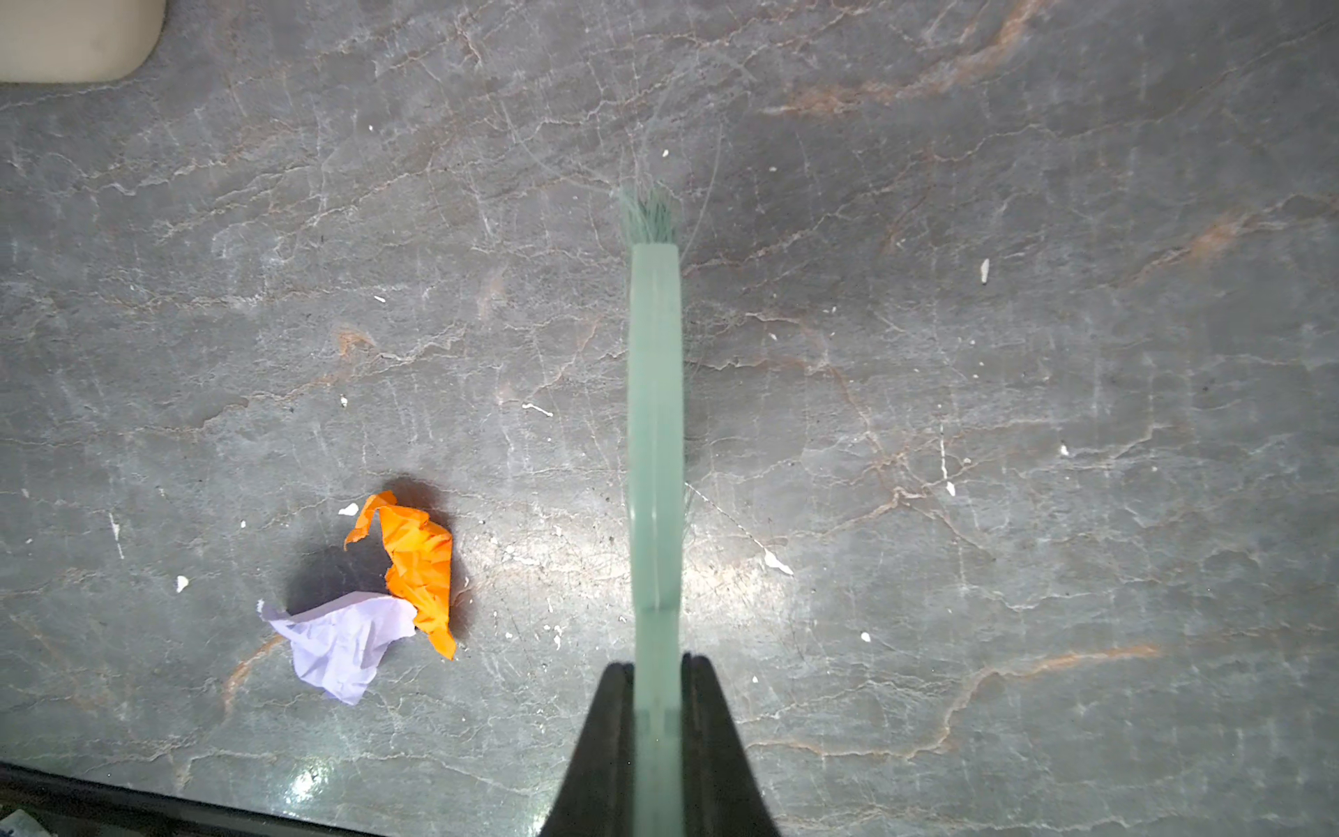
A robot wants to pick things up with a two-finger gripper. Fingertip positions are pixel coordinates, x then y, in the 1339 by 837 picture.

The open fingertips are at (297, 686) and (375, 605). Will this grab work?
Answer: No

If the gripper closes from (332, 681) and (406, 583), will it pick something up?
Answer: No

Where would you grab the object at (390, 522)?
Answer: [[338, 566], [397, 698]]

